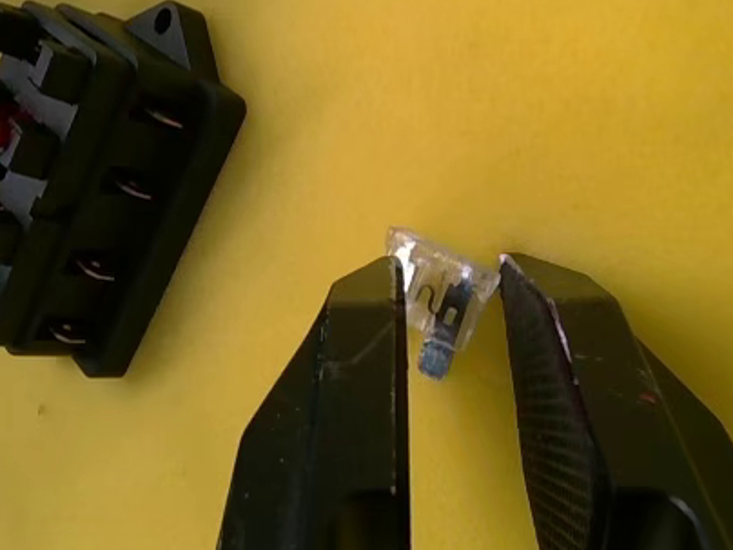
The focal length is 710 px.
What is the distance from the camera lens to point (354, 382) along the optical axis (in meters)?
0.07

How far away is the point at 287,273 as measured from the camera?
130 mm

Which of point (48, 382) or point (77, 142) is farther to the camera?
point (48, 382)

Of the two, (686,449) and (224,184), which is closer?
(686,449)

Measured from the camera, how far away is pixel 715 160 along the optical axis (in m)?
0.09

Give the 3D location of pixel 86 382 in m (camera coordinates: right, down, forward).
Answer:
(-0.064, 0.024, 0.167)

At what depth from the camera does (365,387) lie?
0.227 ft

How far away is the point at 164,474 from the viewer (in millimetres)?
147

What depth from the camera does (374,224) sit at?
0.12m

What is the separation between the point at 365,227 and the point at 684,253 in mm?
51

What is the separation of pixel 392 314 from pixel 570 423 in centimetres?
2.3

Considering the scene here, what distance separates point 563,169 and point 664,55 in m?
0.02

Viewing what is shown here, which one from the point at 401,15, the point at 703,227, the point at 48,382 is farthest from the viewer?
the point at 48,382

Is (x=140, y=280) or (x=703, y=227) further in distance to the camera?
(x=140, y=280)

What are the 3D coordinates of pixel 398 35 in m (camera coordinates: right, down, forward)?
(0.005, -0.040, 0.117)

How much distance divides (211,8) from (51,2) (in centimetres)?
6.7

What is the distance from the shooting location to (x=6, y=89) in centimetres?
14.1

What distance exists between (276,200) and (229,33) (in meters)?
0.04

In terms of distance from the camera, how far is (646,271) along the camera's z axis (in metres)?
0.09

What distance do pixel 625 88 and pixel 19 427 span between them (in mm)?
162

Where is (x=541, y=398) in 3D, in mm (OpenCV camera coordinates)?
(20, 14, 82)

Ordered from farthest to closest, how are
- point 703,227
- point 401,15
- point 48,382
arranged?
point 48,382 > point 401,15 > point 703,227

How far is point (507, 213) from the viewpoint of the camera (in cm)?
10.3
